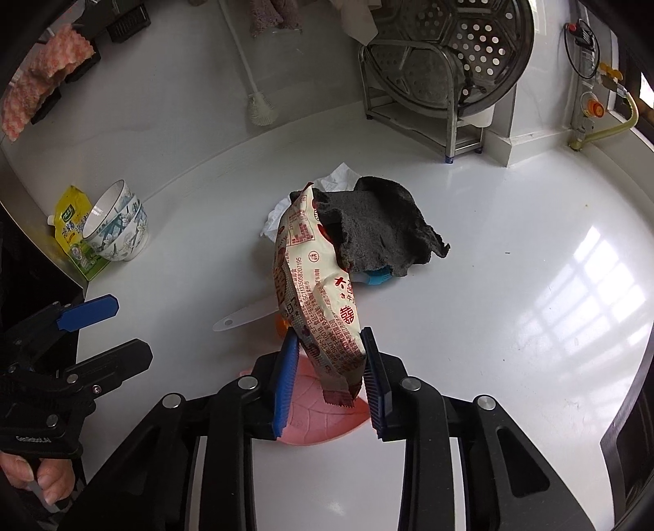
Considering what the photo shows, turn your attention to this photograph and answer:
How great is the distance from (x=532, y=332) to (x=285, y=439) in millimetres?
211

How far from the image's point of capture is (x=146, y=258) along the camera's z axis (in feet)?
1.037

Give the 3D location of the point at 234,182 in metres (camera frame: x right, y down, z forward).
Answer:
(-0.153, -0.155, 0.367)

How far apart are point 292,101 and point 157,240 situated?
324mm

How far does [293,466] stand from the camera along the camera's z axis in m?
0.145

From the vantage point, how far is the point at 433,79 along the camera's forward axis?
228 millimetres

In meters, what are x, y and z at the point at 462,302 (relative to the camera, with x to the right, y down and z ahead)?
(0.112, 0.020, 0.189)

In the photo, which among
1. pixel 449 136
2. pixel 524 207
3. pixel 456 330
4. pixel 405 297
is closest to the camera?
pixel 456 330

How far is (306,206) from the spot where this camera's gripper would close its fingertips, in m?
0.079

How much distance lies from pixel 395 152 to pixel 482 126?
139 mm

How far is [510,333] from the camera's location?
0.534 feet

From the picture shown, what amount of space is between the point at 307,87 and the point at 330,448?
0.487m

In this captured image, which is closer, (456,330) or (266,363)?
(266,363)

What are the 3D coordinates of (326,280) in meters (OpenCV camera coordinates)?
(-0.001, 0.001, 0.121)

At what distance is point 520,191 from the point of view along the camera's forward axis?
242 mm

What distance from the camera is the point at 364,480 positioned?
0.131 m

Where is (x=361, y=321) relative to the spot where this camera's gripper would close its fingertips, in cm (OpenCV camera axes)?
(2.5, -0.2, 7.0)

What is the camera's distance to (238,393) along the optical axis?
0.072 metres

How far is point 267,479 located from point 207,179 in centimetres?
44.2

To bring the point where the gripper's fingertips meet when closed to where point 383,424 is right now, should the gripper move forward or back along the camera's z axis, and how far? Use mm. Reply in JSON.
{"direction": "back", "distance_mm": 63}

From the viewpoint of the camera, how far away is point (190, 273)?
27.2cm

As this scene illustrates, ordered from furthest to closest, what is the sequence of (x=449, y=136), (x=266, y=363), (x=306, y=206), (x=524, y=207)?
(x=449, y=136) → (x=524, y=207) → (x=306, y=206) → (x=266, y=363)

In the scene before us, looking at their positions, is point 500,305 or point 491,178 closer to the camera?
point 500,305

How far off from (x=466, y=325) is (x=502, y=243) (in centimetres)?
10.4

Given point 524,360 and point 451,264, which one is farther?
point 451,264

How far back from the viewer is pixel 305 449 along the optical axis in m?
0.151

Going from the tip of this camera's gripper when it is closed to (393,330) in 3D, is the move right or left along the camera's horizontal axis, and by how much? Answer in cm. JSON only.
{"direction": "right", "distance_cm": 5.0}
